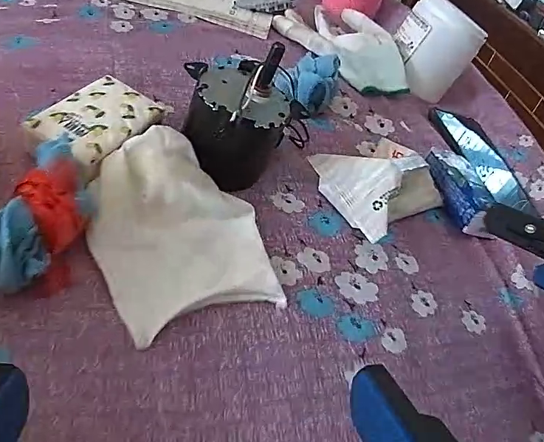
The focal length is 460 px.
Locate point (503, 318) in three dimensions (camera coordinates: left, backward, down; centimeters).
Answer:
(-16.8, -29.0, 6.6)

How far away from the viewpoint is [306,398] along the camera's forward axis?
0.200 m

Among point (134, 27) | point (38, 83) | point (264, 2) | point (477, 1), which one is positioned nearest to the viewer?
point (38, 83)

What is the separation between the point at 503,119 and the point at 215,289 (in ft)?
1.442

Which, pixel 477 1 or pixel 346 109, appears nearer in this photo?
pixel 346 109

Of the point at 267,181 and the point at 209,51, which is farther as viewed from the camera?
the point at 209,51

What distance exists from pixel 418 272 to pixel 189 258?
0.154 meters

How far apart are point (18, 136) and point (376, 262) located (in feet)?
0.774

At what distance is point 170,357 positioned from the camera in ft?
0.624

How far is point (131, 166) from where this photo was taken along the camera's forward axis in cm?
22.8

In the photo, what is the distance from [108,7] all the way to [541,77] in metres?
0.994

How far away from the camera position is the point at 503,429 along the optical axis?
226 mm

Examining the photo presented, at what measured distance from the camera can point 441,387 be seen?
232 mm

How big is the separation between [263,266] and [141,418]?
0.335 feet

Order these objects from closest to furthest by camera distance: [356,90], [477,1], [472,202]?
[472,202]
[356,90]
[477,1]

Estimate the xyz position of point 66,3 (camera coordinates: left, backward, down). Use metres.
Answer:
(0.199, -0.390, -0.227)

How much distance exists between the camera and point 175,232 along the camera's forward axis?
0.755 ft

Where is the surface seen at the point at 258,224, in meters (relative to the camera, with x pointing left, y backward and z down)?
(0.008, -0.265, 0.002)

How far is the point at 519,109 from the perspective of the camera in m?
1.003

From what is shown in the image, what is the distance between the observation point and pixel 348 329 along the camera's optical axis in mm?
237

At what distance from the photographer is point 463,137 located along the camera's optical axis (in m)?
0.442

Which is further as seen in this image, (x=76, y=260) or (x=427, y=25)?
(x=427, y=25)

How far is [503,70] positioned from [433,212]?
937mm
